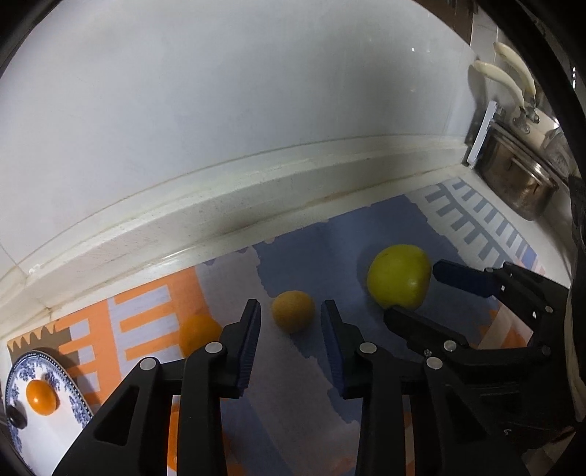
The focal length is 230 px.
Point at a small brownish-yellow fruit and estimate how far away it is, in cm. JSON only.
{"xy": [293, 308], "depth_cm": 13.1}
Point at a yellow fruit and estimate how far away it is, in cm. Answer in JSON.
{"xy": [399, 273], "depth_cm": 12.6}
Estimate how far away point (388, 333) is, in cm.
14.2
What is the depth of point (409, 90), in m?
0.185
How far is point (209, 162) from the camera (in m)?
0.157
